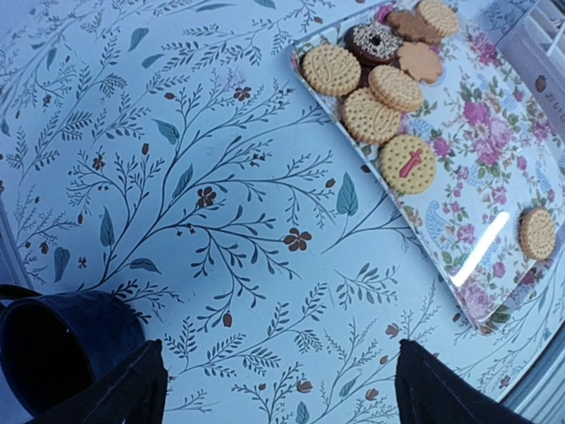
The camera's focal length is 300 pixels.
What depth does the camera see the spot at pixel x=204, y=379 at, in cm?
20.6 cm
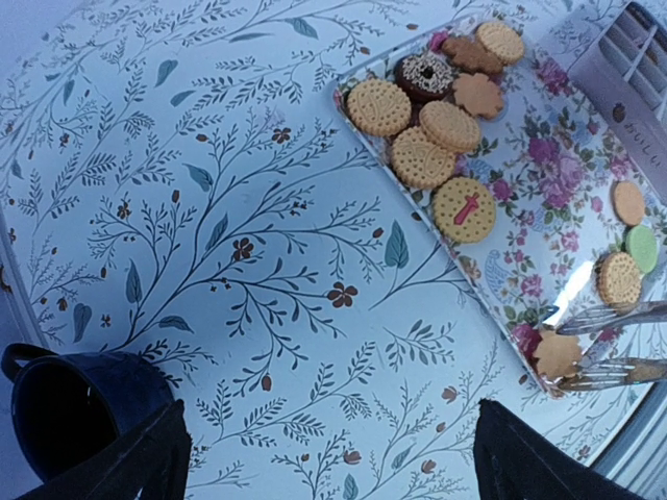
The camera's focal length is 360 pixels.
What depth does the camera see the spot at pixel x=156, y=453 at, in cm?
7.2 cm
